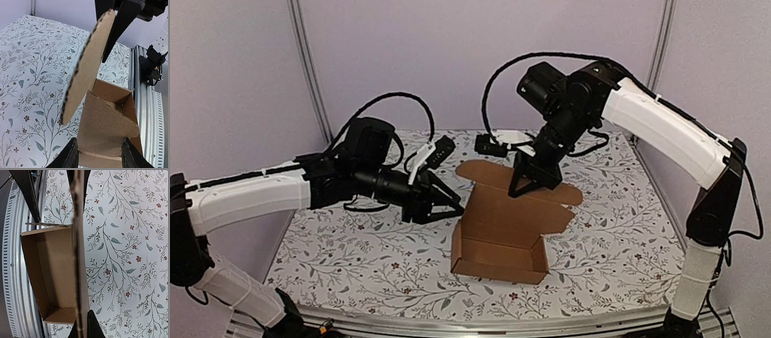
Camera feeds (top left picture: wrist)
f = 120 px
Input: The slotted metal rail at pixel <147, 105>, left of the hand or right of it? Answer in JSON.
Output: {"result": "right"}
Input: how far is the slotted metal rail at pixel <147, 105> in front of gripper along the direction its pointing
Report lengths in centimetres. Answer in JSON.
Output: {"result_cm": 29.4}
